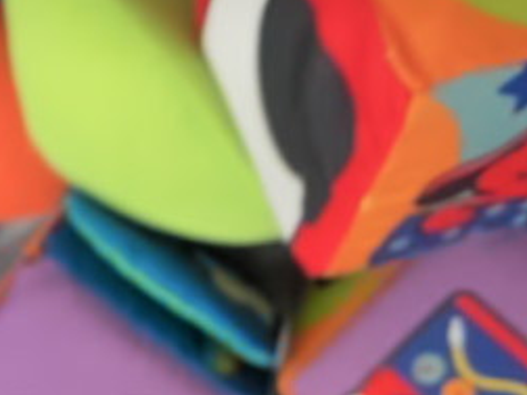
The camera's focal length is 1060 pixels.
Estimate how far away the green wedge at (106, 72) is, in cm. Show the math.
Real span ≈ 4.4 cm
Opposite edges: (19, 91), (198, 52)
Span in the image = √((198 - 19)² + (91 - 52)²) = 183 px
Depth = focal length · real span / span in the image = 1060 · 4.4 / 183 = 25.5 cm
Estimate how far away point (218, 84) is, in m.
0.246
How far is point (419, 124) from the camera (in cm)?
17.9
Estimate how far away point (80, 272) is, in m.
0.265
